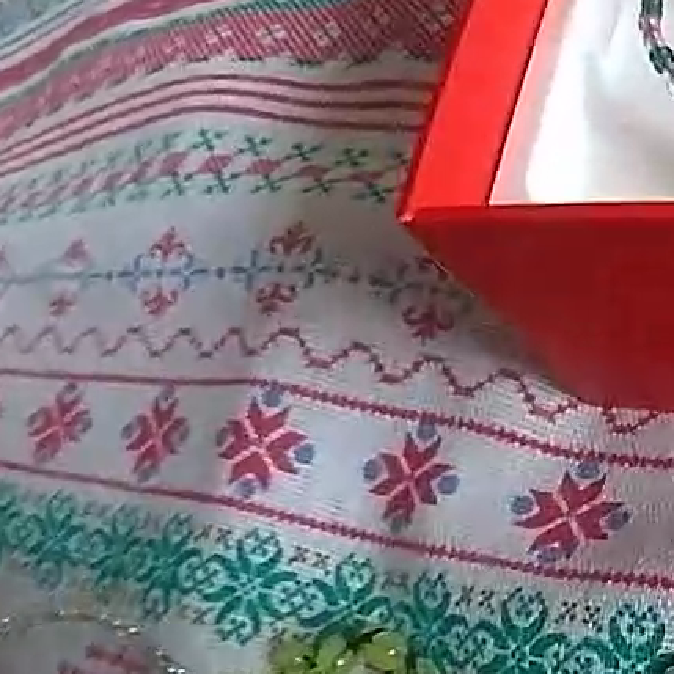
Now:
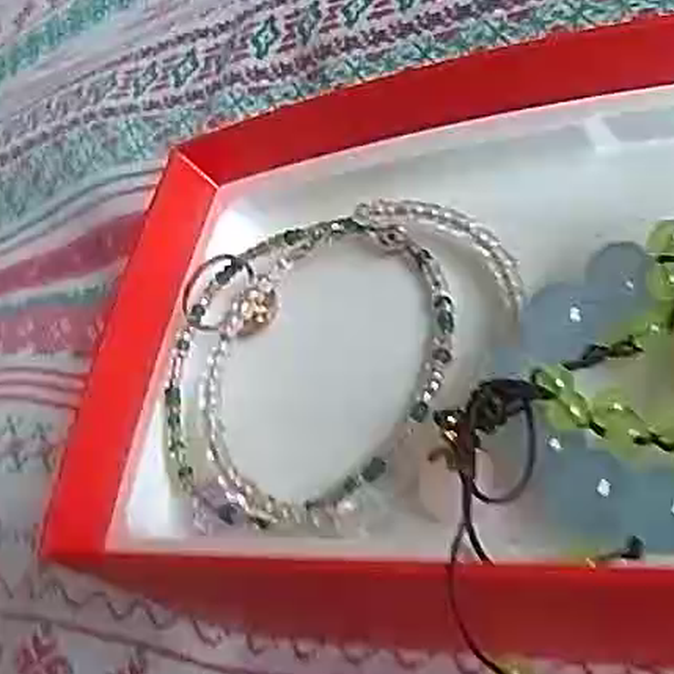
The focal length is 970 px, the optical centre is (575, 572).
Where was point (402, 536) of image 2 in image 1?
out of view
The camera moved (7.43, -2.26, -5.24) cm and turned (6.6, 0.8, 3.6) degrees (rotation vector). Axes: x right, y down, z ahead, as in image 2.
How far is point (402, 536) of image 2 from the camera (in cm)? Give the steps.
Match in image 1: out of view, so can't triangulate
Depth by eye ≈ 14.8 cm
